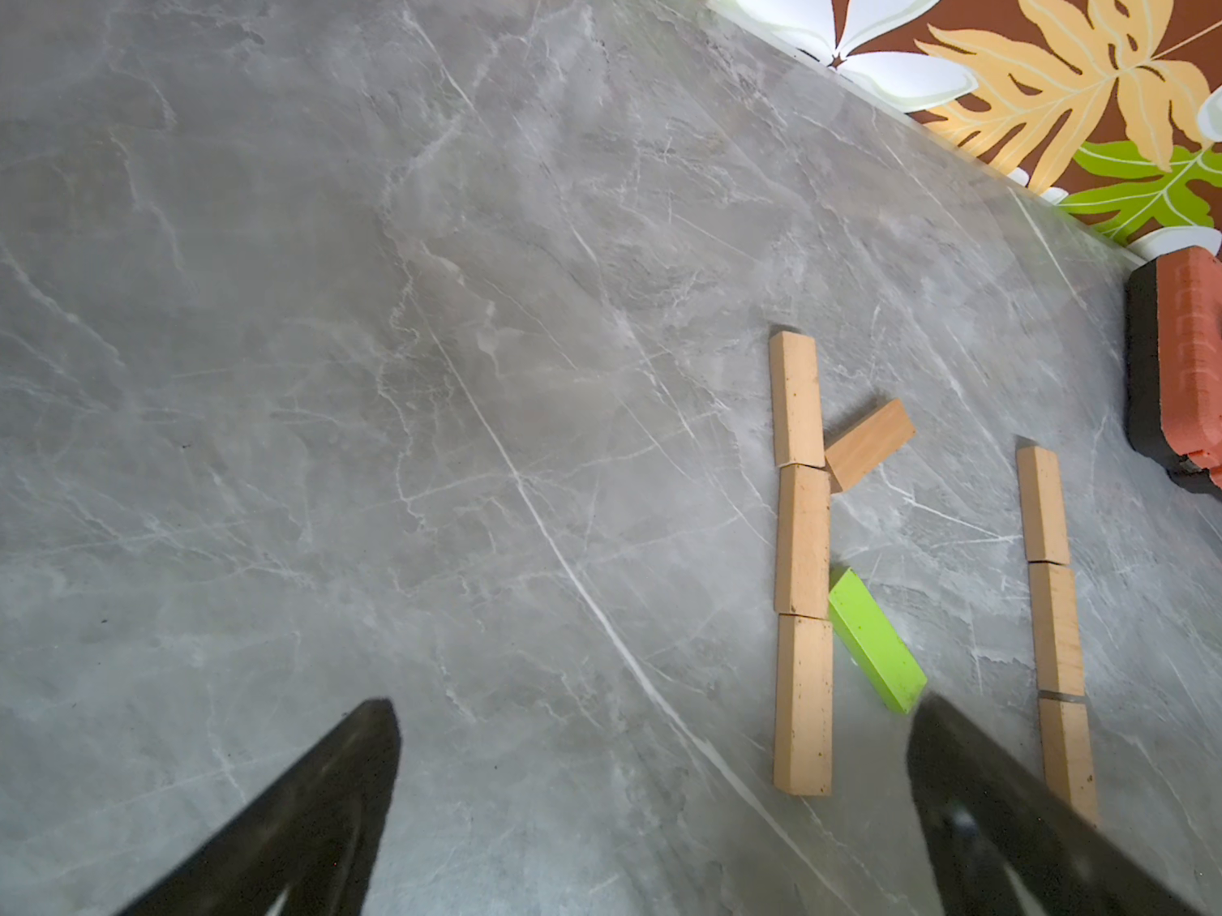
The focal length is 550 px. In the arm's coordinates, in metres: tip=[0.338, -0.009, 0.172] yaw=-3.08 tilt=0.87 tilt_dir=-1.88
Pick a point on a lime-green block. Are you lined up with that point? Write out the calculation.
Lime-green block: pixel (861, 623)
Spot straight below the gripper: (502, 665)
Error right in the image ≈ 0.188 m
Error up in the image ≈ 0.015 m
Image right, in the arm's axes = (cos(yaw), sin(yaw)) = (cos(-3.08), sin(-3.08)) = (-0.998, -0.062)
Image up, in the arm's axes = (-sin(yaw), cos(yaw)) = (0.062, -0.998)
Move = error right × image right + error up × image up = 0.188 × (-0.998, -0.062) + 0.015 × (0.062, -0.998) = (-0.187, -0.027) m
Goal = tip + move = (0.338, -0.009) + (-0.187, -0.027) = (0.151, -0.036) m
Distance to move = √((-0.187)² + (-0.027)²) = 0.189 m
Lined up (within 0.02 m)? 0.189 ≥ 0.02, so no
